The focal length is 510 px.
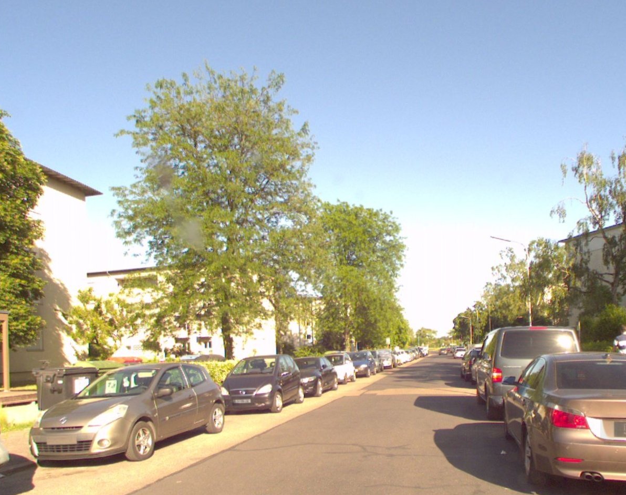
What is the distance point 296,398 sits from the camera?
49.7 feet

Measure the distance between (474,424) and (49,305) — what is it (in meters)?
29.9

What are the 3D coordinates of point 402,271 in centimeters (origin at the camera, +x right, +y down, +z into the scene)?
(1236, 347, 7022)

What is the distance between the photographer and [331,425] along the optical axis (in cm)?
984

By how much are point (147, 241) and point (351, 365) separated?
44.0 ft

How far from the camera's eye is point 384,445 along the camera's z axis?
24.8 ft

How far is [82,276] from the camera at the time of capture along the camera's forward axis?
3549 cm

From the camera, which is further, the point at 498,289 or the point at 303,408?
the point at 498,289

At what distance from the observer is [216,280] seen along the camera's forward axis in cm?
2640

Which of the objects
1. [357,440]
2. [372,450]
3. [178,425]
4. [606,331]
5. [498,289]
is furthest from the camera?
[498,289]

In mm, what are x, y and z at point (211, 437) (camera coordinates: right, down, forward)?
(-1941, 3561, 9313)

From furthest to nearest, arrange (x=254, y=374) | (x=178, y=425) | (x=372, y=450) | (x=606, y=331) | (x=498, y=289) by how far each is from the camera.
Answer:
(x=498, y=289)
(x=606, y=331)
(x=254, y=374)
(x=178, y=425)
(x=372, y=450)

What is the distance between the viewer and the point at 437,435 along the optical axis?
8319 mm

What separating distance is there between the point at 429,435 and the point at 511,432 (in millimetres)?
1505

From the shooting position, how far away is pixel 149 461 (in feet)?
24.3

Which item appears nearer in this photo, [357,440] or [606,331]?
[357,440]

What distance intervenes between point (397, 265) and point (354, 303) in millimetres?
8967

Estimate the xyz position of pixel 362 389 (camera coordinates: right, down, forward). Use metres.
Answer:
(1.97, 5.51, 19.38)

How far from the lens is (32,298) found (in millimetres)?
25388

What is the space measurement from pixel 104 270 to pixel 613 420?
7047 centimetres

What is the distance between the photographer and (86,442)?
23.7ft

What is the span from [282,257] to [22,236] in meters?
12.8

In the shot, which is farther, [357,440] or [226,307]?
[226,307]
